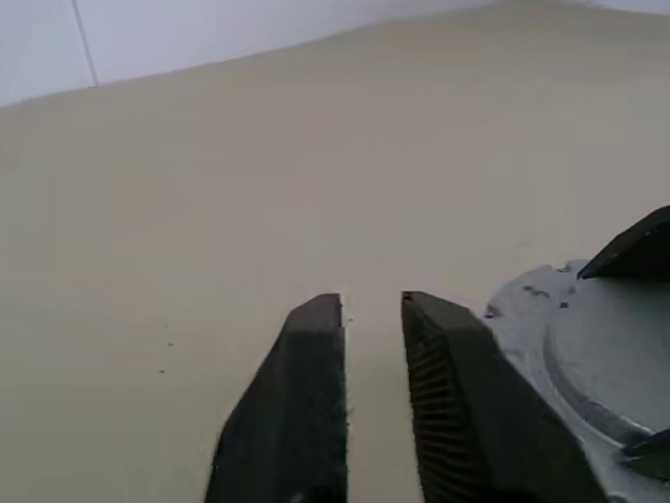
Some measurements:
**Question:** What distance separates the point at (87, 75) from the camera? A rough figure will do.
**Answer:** I'd say 23 inches.

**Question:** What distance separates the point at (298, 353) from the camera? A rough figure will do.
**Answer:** I'd say 3 inches.

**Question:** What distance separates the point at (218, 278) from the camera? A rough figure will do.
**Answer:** I'd say 10 inches.

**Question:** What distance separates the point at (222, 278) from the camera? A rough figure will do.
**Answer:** I'd say 10 inches.

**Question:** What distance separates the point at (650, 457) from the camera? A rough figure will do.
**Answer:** I'd say 5 inches.

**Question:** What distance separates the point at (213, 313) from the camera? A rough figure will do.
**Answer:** I'd say 9 inches.

